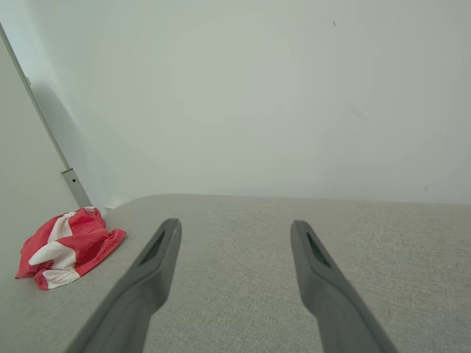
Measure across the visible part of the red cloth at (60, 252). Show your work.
True span ≈ 12.7 cm
Endpoints: (31, 277), (101, 218)
Apparent span = √((101 − 31)² + (277 − 218)²) = 92 px
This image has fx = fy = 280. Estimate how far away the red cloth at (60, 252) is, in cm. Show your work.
Depth = focal length × true span / apparent span = 280 × 12.7 / 92 = 38.7 cm
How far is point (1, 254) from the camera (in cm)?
86.1
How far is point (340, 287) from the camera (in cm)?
7.8
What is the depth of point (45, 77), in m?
1.03
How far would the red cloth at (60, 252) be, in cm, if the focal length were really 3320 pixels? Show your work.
Depth = focal length × true span / apparent span = 3320 × 12.7 / 92 = 458.3 cm
